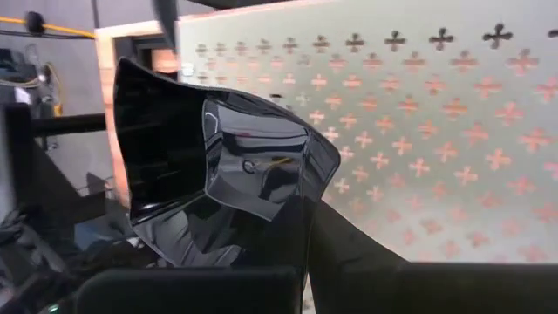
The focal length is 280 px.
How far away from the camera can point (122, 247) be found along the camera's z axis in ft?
1.636

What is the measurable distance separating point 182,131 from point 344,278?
108mm

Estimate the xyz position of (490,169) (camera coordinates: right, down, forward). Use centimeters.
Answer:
(7.5, 0.4, 9.9)

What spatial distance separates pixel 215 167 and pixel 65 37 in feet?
3.055

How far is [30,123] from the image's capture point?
1.976ft

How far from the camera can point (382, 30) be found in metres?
0.109

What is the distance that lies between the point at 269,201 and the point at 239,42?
0.284 ft

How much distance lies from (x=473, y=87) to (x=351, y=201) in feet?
0.216

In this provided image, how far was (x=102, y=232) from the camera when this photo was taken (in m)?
0.624

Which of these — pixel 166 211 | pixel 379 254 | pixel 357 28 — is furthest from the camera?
pixel 166 211

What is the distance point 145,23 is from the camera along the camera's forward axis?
42.8 centimetres

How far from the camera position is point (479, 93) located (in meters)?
0.096

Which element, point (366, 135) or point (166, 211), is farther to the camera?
point (166, 211)

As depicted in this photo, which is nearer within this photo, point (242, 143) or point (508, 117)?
point (508, 117)

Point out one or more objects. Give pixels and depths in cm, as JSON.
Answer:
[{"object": "wavy black plate", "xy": [218, 166], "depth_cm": 14.1}]

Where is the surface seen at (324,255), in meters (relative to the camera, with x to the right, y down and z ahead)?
(0.013, 0.026, 0.076)

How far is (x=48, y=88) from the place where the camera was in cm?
283.7

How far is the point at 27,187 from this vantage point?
0.613 metres
